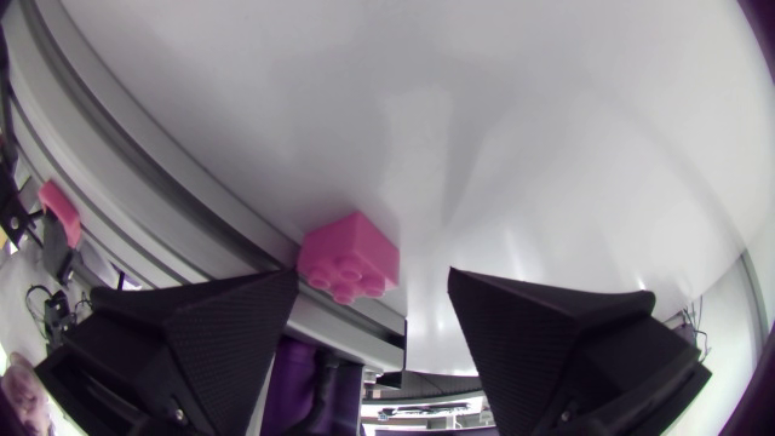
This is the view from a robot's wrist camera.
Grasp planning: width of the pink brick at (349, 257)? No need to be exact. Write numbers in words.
Four centimetres
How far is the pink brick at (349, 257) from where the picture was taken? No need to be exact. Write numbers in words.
Ten centimetres
